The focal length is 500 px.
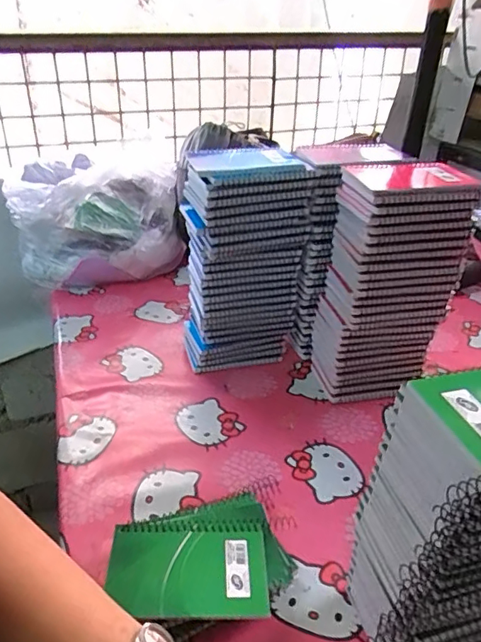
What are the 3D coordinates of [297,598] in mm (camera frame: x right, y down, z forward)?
(50, 243, 447)

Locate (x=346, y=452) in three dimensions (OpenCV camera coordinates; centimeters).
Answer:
(12.5, 15.4, 59.9)

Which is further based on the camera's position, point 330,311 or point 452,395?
point 330,311

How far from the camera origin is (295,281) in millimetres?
686

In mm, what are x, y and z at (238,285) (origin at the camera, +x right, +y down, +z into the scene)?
(-3, -47, 662)

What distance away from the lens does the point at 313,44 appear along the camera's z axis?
1.03 meters

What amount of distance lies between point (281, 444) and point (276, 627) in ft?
0.69

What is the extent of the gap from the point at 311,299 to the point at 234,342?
12.3cm

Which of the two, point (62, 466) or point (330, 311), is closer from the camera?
point (62, 466)

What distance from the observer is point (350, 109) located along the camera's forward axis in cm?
129.9

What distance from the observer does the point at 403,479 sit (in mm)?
349

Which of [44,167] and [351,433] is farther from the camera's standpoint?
[44,167]

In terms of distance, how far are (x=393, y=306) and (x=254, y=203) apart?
208 mm

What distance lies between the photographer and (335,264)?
0.65 metres

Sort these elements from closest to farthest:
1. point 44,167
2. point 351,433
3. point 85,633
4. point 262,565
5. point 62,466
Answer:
point 85,633, point 262,565, point 62,466, point 351,433, point 44,167

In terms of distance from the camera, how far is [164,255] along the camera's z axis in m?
0.92

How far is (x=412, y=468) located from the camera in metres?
0.34

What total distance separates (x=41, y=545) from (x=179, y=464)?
24.3 cm

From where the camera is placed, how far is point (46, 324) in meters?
1.04

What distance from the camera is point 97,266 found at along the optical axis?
879 mm

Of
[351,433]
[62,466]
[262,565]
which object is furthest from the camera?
[351,433]

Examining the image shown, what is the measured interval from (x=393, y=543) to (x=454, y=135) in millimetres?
1107

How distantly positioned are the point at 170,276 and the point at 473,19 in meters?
0.76
